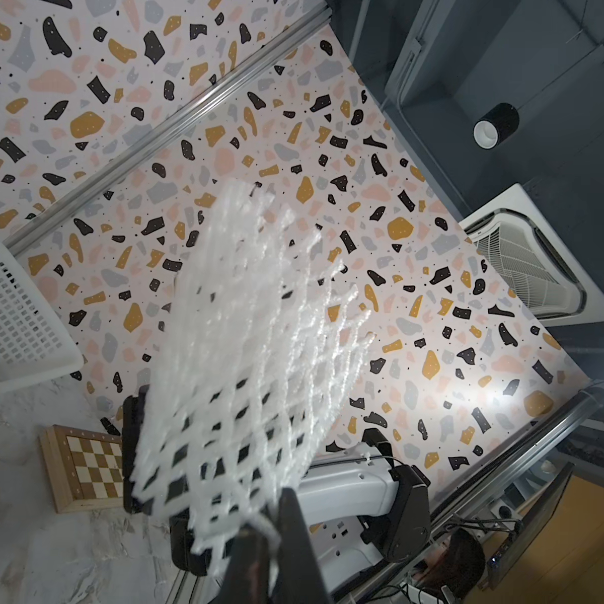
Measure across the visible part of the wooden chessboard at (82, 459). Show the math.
Actual size ≈ 12.3 cm
Opposite edges: (79, 429), (87, 509)
Size in pixels = √((87 - 79)² + (509 - 429)²) = 80 px
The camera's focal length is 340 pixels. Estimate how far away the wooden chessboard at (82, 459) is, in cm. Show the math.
Depth = focal length × actual size / size in pixels = 340 × 12.3 / 80 = 52.3 cm
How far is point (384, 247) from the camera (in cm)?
83.1
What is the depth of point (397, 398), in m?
0.79
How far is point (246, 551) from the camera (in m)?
0.07
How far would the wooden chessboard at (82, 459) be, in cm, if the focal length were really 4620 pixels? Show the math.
Depth = focal length × actual size / size in pixels = 4620 × 12.3 / 80 = 710.3 cm
